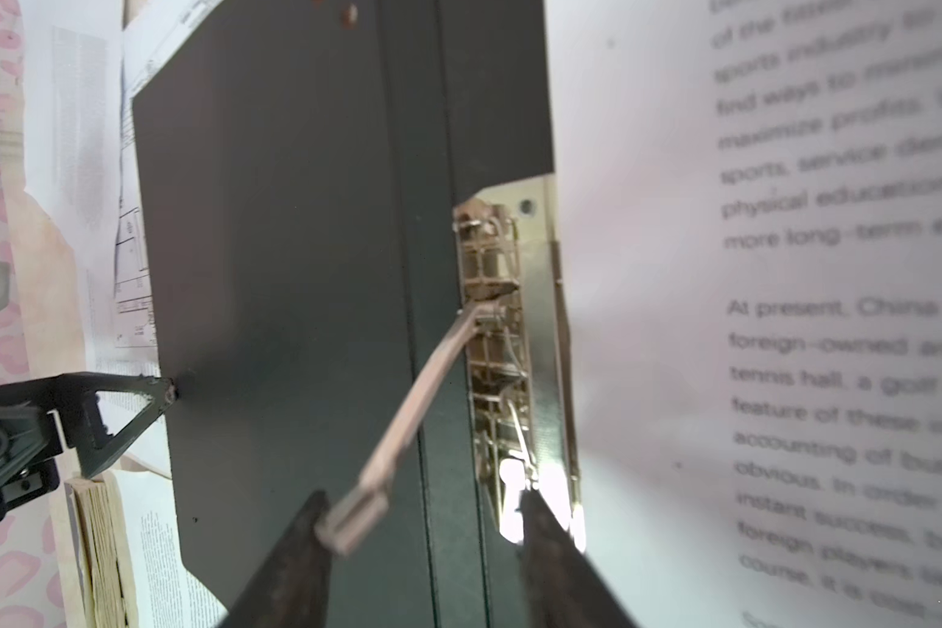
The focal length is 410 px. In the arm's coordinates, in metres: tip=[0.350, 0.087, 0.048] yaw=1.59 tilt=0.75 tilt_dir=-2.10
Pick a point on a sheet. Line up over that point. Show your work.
Sheet: pixel (781, 58)
Going straight down, the gripper lands at: (490, 451)
Error right in the picture: about 0.060 m
Error up in the picture: about 0.091 m
Picture right, in the arm's axes = (cos(yaw), sin(yaw)) = (cos(1.59), sin(1.59)) = (-0.019, 1.000)
Picture up, in the arm's axes = (-sin(yaw), cos(yaw)) = (-1.000, -0.019)
Move = error right * picture right + error up * picture up = 0.060 * (-0.019, 1.000) + 0.091 * (-1.000, -0.019) = (-0.092, 0.058) m
Target = tip + move = (0.350, 0.087) + (-0.092, 0.058) = (0.258, 0.145) m
Distance to move = sqrt((-0.092)^2 + 0.058^2) = 0.109 m
Lined up before the move (within 0.02 m)? 0.109 >= 0.02, so no
